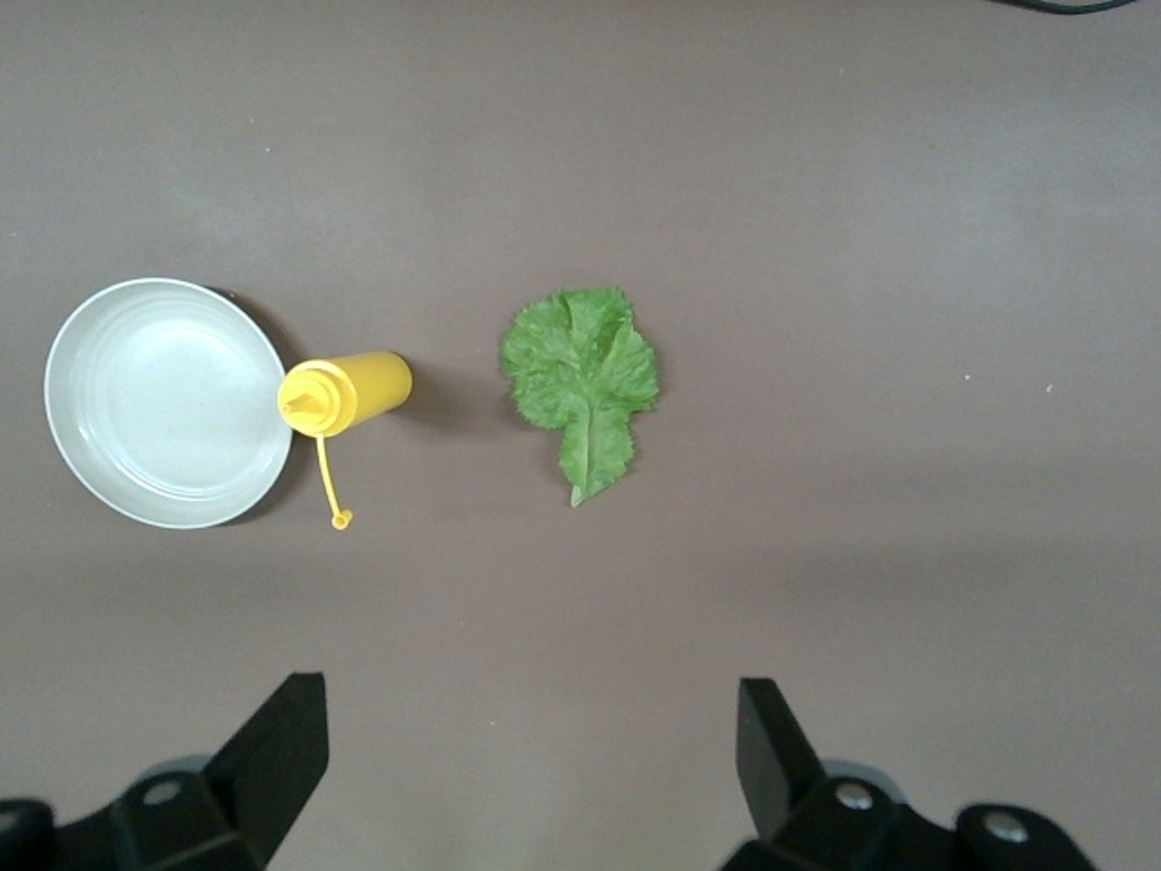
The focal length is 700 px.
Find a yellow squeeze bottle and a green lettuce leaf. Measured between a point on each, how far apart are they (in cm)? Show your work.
Yellow squeeze bottle: at (329, 398), depth ~ 41.6 cm
Green lettuce leaf: at (577, 363), depth ~ 54.0 cm
Offset across the image ~ 15.0 cm
Depth offset = 54.0 - 41.6 = 12.4 cm
Straight-line distance = sqrt(offset across the image**2 + depth offset**2) = sqrt(15.0**2 + 12.4**2) = 19.5 cm
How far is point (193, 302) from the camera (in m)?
0.543
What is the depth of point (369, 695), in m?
0.614
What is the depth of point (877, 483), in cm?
56.3
